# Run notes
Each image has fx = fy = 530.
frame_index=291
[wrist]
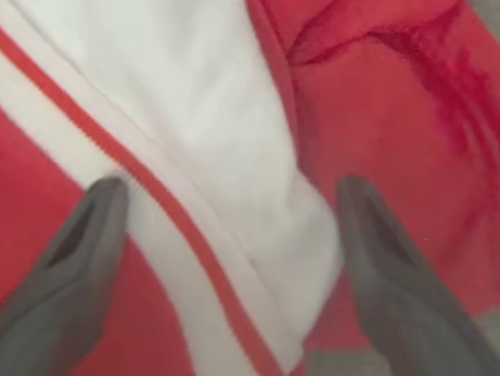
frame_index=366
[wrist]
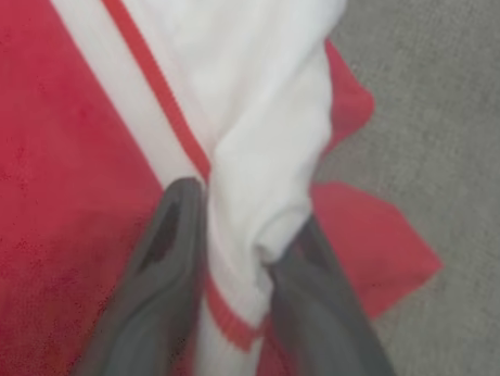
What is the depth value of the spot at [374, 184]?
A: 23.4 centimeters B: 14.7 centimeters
B
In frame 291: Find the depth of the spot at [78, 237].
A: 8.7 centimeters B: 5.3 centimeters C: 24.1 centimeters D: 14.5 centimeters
A
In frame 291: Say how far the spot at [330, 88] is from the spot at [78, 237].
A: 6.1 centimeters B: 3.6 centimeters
A
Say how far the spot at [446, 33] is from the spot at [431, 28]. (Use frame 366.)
0.6 centimeters
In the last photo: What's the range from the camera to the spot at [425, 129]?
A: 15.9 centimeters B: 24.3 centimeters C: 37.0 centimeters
A
